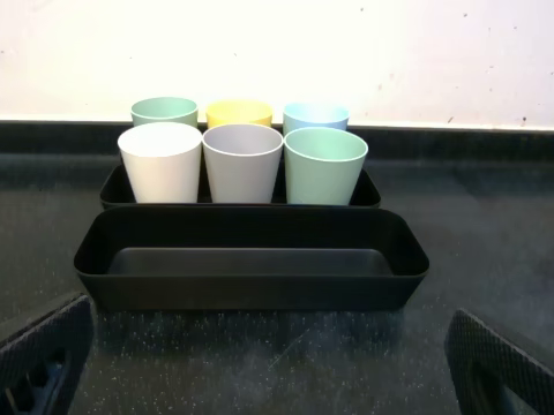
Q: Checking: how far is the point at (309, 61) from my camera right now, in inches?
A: around 17.5 inches
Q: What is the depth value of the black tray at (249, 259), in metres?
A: around 0.335 metres
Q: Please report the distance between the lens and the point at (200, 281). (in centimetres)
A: around 26.4 centimetres
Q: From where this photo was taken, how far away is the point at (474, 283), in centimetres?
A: around 33.3 centimetres
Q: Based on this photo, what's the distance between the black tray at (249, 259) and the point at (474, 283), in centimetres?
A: around 19.5 centimetres
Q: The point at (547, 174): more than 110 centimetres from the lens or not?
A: nope
